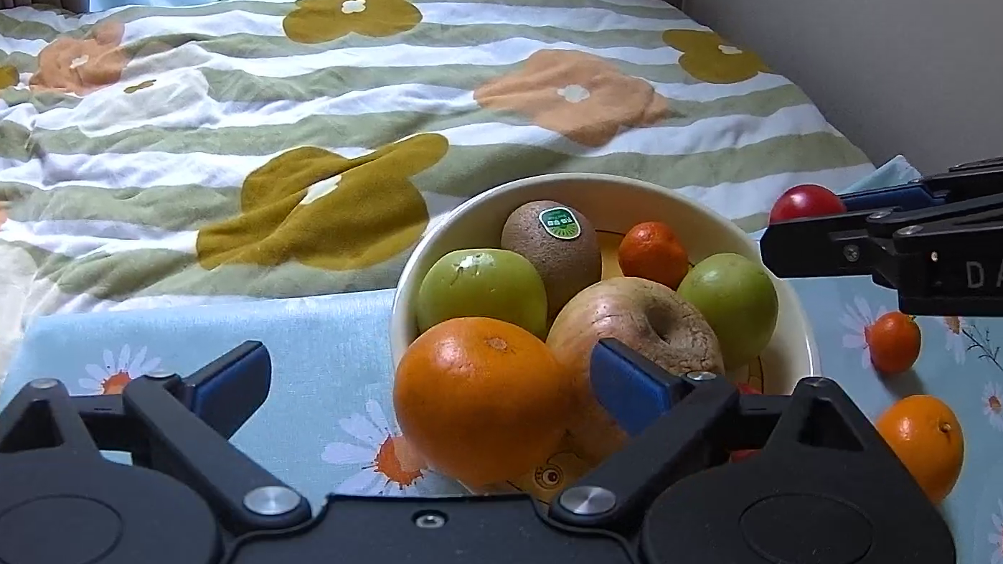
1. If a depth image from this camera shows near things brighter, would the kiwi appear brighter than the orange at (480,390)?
No
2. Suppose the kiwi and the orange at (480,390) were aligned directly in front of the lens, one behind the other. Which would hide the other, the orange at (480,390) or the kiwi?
The orange
